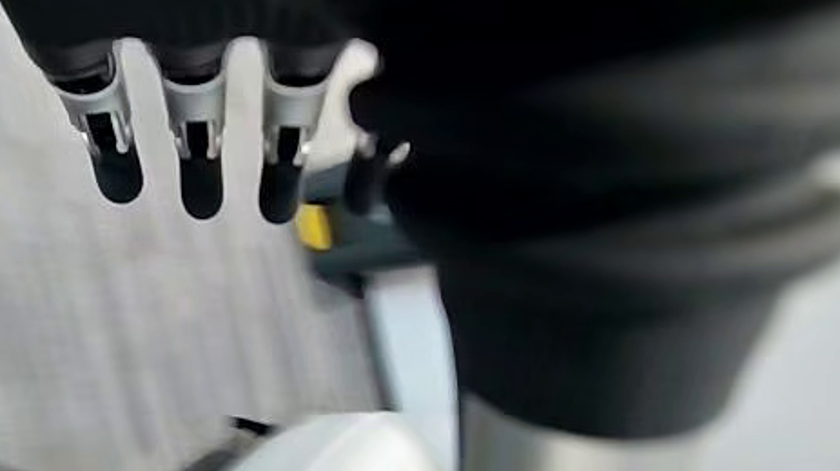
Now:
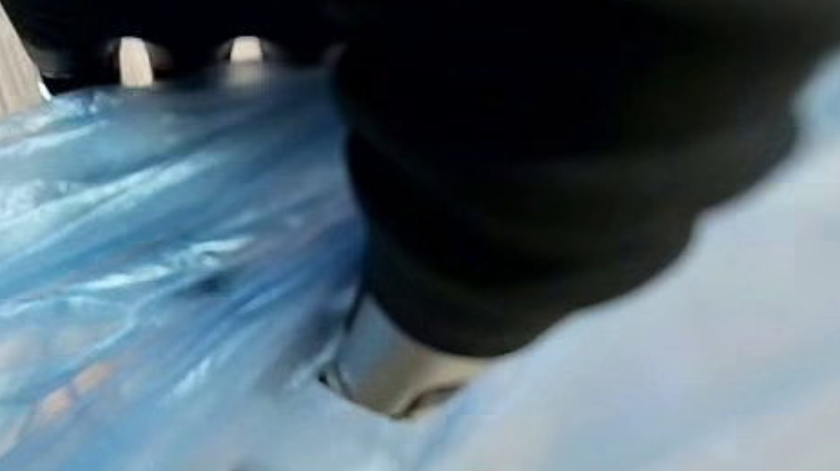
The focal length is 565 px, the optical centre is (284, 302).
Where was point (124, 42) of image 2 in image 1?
on the gripper
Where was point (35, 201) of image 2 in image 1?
out of view
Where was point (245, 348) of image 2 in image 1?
out of view
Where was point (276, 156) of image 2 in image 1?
out of view
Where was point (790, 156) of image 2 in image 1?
out of view
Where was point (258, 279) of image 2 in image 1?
out of view
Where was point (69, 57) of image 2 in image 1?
on the gripper
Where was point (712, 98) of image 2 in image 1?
on the gripper
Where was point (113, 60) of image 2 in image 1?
on the gripper
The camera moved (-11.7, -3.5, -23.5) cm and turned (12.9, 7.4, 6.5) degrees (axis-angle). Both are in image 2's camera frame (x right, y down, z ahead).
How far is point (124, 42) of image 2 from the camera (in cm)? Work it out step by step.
Same point in image 1: it moves with the camera, so can't triangulate
Estimated depth ≈ 8.8 cm
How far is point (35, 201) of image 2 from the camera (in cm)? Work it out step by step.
Same point in image 1: out of view, so can't triangulate
Estimated depth ≈ 8.1 cm
